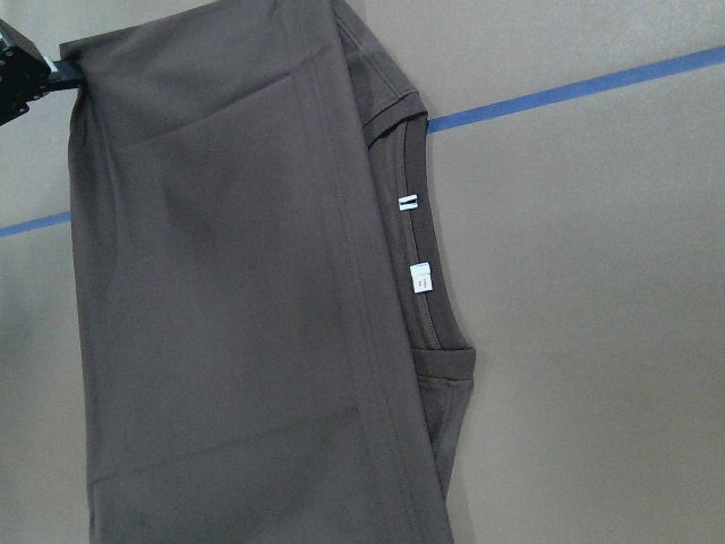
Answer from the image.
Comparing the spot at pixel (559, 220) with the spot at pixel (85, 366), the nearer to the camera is the spot at pixel (559, 220).
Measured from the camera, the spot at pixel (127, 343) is 45.1 cm away.
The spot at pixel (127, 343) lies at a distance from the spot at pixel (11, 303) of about 17.3 cm.
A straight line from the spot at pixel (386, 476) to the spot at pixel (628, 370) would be 16.0 cm long.
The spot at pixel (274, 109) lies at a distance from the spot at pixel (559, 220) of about 24.3 cm.
